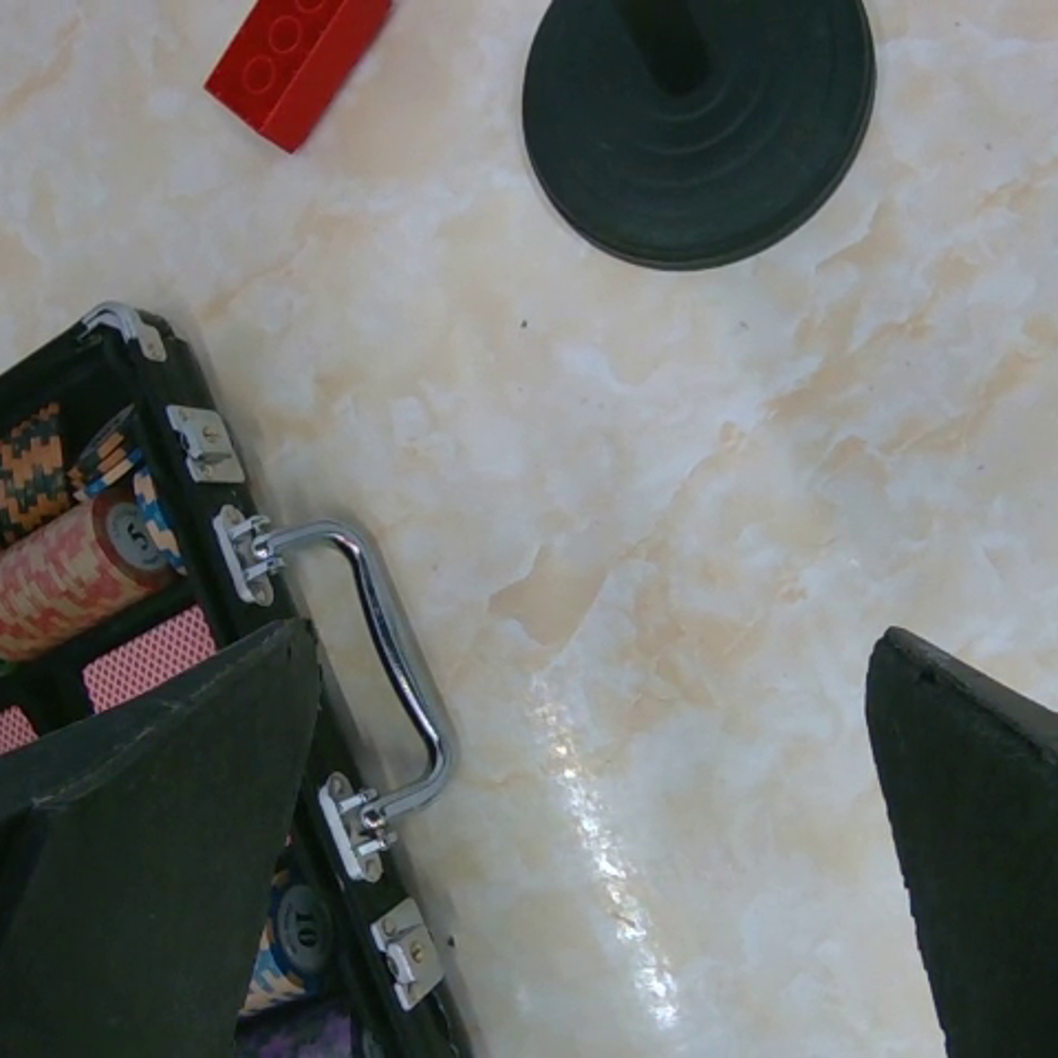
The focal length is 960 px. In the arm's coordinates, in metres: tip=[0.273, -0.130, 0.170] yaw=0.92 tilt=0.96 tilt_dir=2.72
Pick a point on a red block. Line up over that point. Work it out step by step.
Red block: pixel (265, 76)
Where the gripper would land: (735, 618)
Offset right in the picture ≈ -0.157 m
Offset up in the picture ≈ 0.187 m
Picture right, in the arm's axes = (cos(yaw), sin(yaw)) = (cos(0.92), sin(0.92)) = (0.606, 0.796)
Picture up, in the arm's axes = (-sin(yaw), cos(yaw)) = (-0.796, 0.606)
Move = offset right × picture right + offset up × picture up = -0.157 × (0.606, 0.796) + 0.187 × (-0.796, 0.606) = (-0.244, -0.012) m
Target = tip + move = (0.273, -0.130) + (-0.244, -0.012) = (0.029, -0.142) m
Distance to move = √((-0.244)² + (-0.012)²) = 0.244 m
Lined up before moving (within 0.02 m)? 0.244 ≥ 0.02, so no
